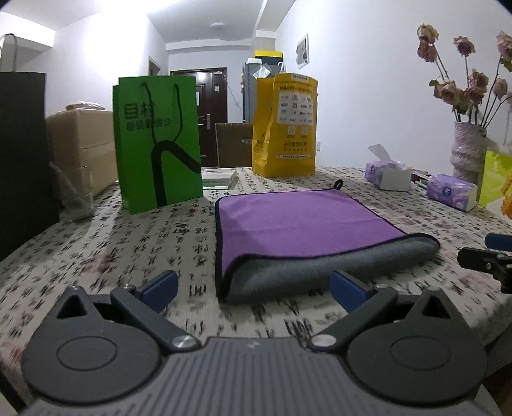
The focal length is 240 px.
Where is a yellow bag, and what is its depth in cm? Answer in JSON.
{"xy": [284, 124], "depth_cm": 64.0}
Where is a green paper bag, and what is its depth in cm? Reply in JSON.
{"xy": [156, 140], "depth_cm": 42.8}
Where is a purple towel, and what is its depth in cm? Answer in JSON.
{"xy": [298, 224], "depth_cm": 37.8}
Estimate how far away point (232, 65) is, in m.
4.214
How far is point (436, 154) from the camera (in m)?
0.775
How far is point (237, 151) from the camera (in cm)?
136.9
